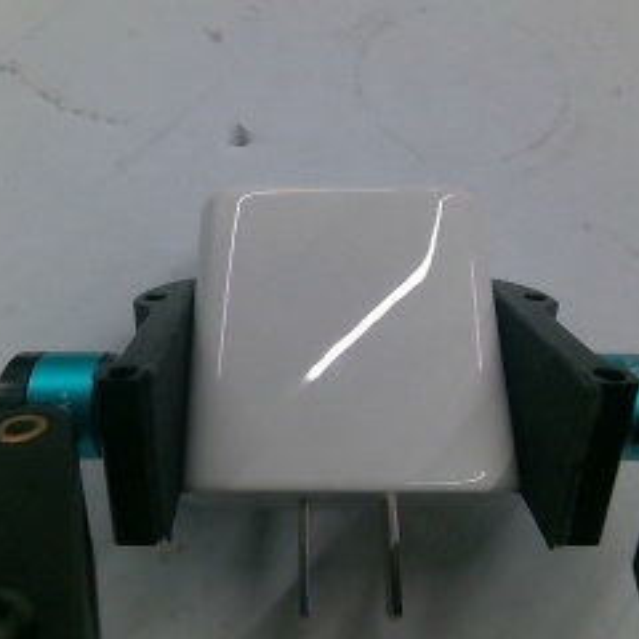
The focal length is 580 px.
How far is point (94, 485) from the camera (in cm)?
9.2
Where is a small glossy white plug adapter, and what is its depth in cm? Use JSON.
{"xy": [347, 395], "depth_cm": 8.0}
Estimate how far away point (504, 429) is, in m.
0.080
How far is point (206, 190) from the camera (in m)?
0.126
